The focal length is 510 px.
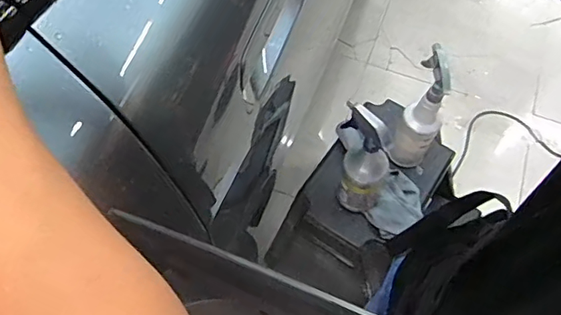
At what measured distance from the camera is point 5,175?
192 mm

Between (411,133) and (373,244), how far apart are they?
0.249 m

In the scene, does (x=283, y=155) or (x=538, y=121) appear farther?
(x=538, y=121)

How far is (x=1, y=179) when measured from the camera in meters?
0.191

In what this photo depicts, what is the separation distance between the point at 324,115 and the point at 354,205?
92.8 centimetres

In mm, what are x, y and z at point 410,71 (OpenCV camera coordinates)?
(488, -325, 1915)

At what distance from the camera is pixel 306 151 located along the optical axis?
164.7 centimetres

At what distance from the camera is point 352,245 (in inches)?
44.15

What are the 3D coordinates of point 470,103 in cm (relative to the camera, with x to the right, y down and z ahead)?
(69.0, -19.8, 185.0)

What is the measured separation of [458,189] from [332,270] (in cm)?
81.6

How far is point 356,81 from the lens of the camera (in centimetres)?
197.1

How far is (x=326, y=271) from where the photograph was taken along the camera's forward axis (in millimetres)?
1238

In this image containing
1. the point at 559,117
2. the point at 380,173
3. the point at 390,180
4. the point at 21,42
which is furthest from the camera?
the point at 559,117

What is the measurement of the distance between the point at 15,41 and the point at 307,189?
0.858 metres

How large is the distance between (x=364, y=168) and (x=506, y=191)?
1.062 meters

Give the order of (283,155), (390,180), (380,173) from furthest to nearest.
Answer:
(283,155), (390,180), (380,173)

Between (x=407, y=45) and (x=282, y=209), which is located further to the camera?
(x=407, y=45)

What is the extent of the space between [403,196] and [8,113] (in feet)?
3.280

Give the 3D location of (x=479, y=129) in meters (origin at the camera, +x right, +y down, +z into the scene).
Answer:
(0.719, -0.103, 1.843)

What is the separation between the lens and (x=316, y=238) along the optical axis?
1.200 m

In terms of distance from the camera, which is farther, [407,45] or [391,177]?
[407,45]

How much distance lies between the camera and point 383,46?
1.911 meters

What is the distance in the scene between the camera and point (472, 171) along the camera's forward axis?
1850 millimetres
